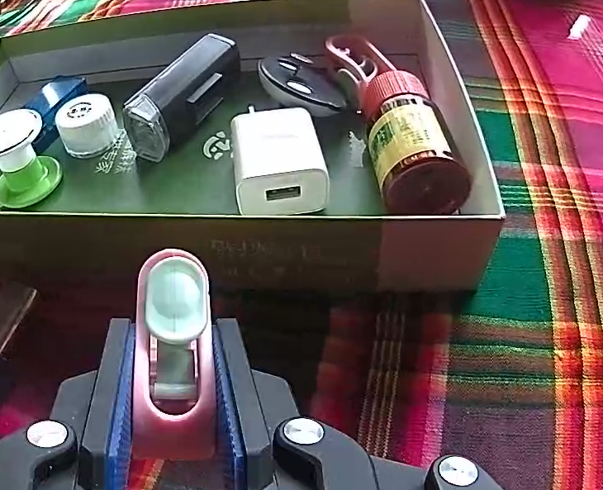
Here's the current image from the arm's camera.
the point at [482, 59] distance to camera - 25.8 cm
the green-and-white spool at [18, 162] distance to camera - 18.6 cm
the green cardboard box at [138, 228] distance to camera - 14.9 cm
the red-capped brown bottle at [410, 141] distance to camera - 16.6 cm
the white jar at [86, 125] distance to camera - 20.4 cm
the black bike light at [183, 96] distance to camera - 20.5 cm
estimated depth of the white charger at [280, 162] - 17.6 cm
